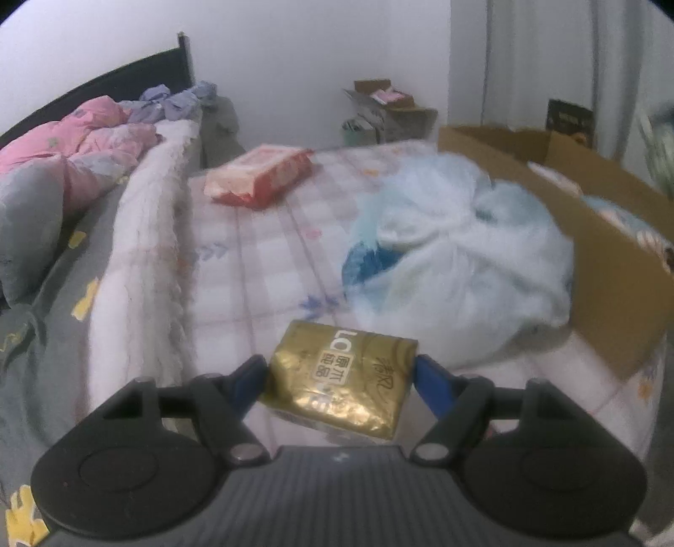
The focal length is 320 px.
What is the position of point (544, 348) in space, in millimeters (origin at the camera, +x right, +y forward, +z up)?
(193, 250, -58)

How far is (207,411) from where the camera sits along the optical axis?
0.076 metres

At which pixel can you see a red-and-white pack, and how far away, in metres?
(261, 176), 0.445 metres

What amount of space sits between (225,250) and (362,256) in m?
0.179

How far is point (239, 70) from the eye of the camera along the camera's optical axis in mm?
1458

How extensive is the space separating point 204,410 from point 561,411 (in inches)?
3.96

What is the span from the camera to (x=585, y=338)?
0.248 meters

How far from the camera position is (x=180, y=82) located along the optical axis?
4.453 ft

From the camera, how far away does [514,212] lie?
0.749 ft

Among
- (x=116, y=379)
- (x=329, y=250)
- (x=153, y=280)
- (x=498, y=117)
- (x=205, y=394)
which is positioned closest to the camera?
(x=205, y=394)

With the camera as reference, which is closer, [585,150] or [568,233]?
[568,233]

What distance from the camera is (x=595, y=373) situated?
220 mm

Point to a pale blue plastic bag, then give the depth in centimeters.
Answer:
(463, 252), 23.0 centimeters

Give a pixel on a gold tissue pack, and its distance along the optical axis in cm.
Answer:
(337, 374), 12.9 cm

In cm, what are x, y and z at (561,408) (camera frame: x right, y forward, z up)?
(6.4, 6.9, -3.5)

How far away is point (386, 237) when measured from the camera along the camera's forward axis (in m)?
0.291

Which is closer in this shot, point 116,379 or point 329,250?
point 116,379

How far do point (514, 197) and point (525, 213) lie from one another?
0.91 inches

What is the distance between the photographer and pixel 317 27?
1.403m

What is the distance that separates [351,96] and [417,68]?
1.558ft
